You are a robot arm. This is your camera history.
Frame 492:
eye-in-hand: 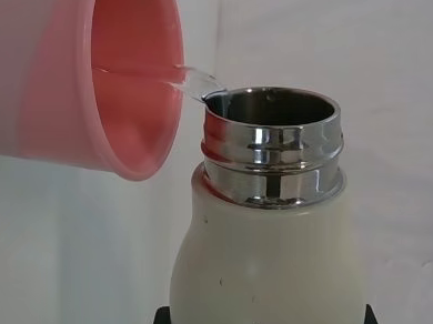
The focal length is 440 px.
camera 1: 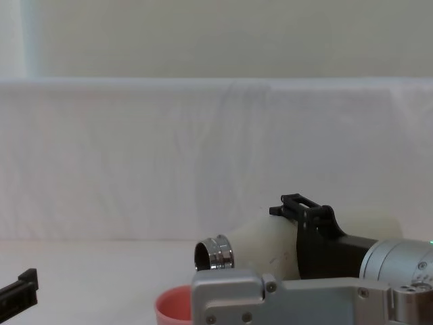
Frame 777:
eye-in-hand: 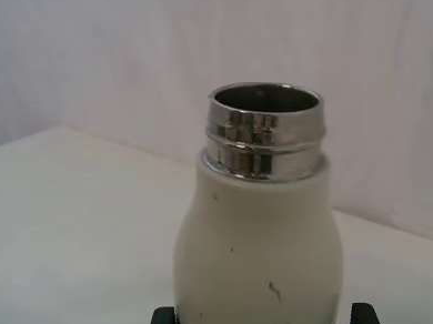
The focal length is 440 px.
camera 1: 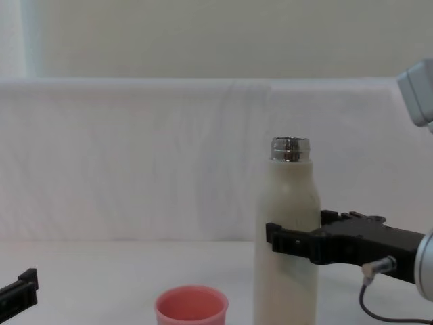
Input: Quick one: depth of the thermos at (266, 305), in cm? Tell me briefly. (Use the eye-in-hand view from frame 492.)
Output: Approximately 12.5 centimetres.
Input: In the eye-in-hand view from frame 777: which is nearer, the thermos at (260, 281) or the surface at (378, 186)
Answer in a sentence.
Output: The thermos at (260, 281) is closest.
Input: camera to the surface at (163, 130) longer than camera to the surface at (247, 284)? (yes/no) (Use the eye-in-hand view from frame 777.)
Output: yes
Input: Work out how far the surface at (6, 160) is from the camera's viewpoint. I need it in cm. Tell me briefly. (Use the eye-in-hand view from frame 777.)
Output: Around 67.4 centimetres.
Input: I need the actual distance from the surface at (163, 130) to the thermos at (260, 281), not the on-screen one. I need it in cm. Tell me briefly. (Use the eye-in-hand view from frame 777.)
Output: Straight line: 50.3 centimetres.
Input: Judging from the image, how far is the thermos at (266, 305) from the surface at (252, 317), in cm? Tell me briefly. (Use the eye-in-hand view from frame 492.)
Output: Best guess: 0.6 centimetres.
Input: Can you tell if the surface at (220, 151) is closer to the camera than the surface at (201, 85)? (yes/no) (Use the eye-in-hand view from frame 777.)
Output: yes
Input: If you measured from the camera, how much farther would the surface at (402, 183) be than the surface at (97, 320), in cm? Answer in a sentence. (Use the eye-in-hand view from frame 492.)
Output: The gap is 18.4 centimetres.
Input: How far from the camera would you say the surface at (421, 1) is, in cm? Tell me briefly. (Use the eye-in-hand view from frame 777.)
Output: 37.5 centimetres.
